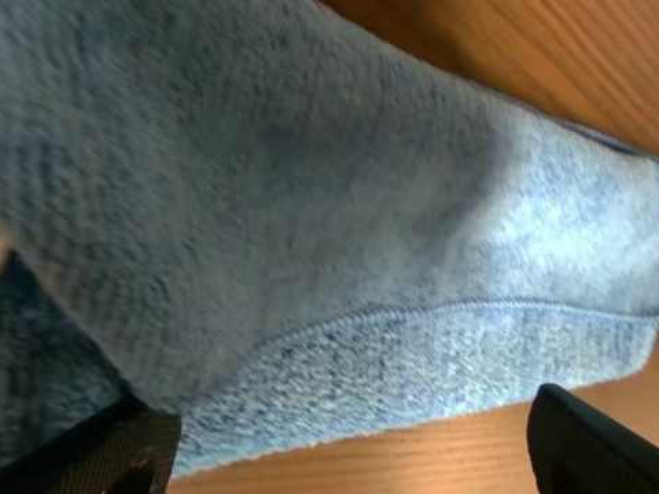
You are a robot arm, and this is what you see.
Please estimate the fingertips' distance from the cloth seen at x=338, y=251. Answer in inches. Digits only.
1.4
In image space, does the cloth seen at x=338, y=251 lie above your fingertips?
yes
